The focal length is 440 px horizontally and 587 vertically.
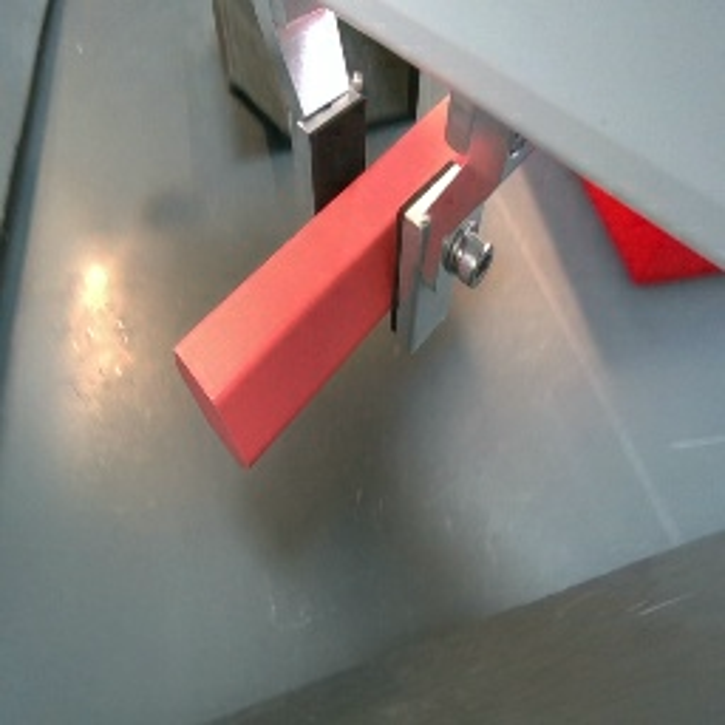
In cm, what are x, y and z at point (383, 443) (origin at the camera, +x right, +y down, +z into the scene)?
(1.1, 2.4, 17.3)

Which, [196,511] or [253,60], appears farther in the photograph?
[253,60]

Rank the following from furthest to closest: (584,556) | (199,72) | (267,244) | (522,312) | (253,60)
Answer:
(199,72), (253,60), (267,244), (522,312), (584,556)

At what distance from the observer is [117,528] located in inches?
6.29

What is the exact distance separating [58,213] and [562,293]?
0.852 feet

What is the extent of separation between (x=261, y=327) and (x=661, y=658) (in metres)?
0.122

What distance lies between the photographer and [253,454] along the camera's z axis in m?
0.127

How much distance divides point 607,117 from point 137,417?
0.581ft

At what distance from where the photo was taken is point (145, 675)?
5.48 inches

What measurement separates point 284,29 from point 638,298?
177 millimetres

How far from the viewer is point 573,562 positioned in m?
0.153

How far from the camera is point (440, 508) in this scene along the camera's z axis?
0.531 ft

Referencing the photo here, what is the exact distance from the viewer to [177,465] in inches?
6.71

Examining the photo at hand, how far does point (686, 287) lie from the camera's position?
20.6 centimetres

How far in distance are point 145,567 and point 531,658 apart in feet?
0.415

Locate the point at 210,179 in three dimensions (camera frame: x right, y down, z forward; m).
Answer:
(-0.080, -0.076, 0.244)

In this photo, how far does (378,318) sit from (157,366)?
0.340 feet

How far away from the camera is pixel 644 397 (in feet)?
0.592

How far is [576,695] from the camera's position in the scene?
4.25 inches

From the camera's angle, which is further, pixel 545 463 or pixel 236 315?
pixel 545 463

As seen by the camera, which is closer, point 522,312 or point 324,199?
point 324,199

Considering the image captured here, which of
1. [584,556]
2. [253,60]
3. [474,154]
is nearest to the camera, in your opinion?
[474,154]

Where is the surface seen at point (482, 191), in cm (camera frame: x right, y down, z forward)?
(3.6, -3.6, 12.5)
